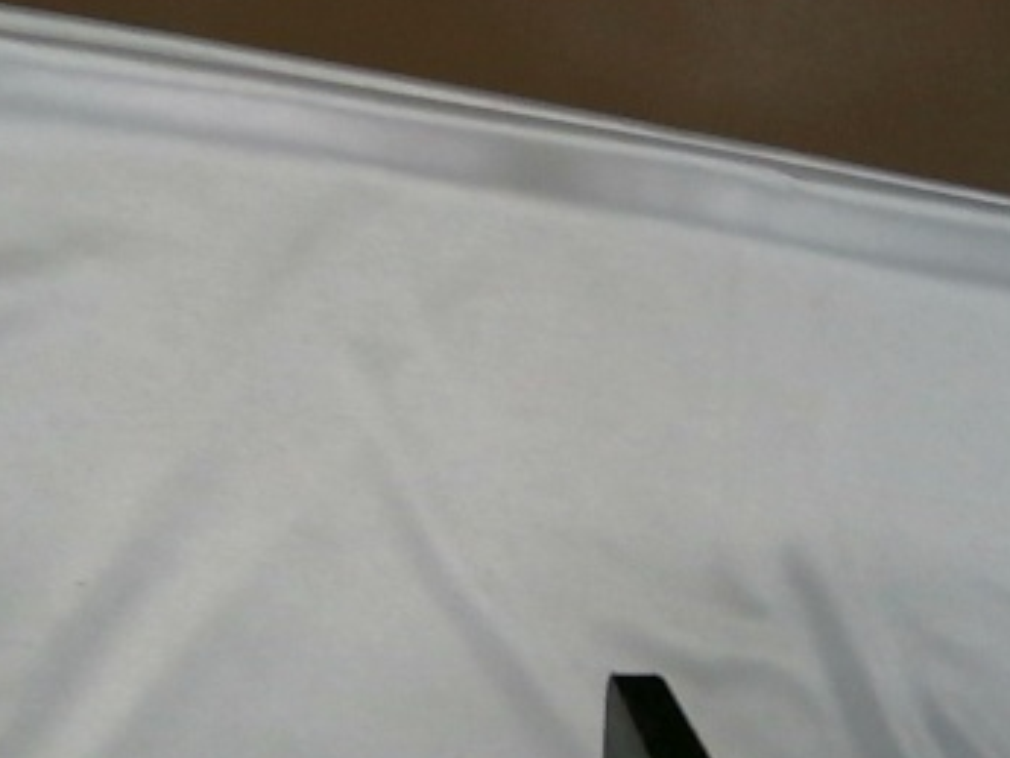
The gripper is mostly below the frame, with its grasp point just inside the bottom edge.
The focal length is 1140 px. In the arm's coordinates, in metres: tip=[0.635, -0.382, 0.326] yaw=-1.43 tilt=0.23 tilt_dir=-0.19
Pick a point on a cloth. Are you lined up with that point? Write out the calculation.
Cloth: pixel (273, 417)
Where the gripper would land: (267, 543)
Offset right in the image ≈ 0.003 m
Offset up in the image ≈ 0.054 m
Image right, in the arm's axes = (cos(yaw), sin(yaw)) = (cos(-1.43), sin(-1.43)) = (0.140, -0.990)
Image up, in the arm's axes = (-sin(yaw), cos(yaw)) = (0.990, 0.140)
Move = offset right × image right + offset up × image up = 0.003 × (0.140, -0.990) + 0.054 × (0.990, 0.140) = (0.054, 0.005) m
Target = tip + move = (0.635, -0.382) + (0.054, 0.005) = (0.689, -0.377) m
Distance to move = √(0.054² + 0.005²) = 0.054 m
Lined up (within 0.02 m)? 0.054 ≥ 0.02, so no
